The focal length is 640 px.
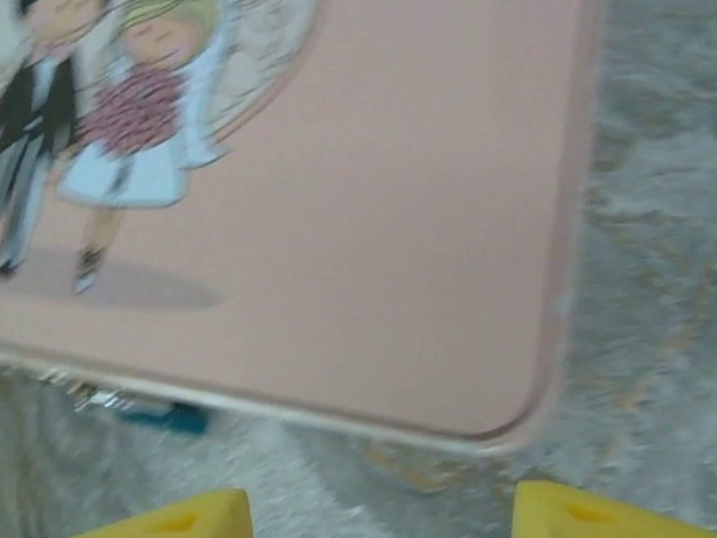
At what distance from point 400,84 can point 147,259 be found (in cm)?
7.2

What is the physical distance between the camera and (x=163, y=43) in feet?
0.558

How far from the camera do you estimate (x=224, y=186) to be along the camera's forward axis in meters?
0.152

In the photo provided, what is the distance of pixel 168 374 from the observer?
0.141m

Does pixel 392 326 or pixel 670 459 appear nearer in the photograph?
pixel 392 326

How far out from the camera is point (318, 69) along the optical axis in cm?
15.5

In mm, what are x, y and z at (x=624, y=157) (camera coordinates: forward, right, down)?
(219, 92, -39)

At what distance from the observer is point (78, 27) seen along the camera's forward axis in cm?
18.0

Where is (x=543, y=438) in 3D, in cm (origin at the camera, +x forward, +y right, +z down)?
(19.8, 5.8, 5.3)

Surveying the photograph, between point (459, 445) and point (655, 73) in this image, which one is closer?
point (459, 445)

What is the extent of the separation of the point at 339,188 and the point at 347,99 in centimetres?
2.2

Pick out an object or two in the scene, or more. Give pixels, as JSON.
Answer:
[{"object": "padlock", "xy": [161, 412]}]

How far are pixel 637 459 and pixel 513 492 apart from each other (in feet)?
0.125

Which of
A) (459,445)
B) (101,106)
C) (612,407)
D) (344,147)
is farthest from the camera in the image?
(612,407)

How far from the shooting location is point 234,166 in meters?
0.153

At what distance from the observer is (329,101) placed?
152mm

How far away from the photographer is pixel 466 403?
0.125 metres

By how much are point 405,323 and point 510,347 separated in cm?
2.2
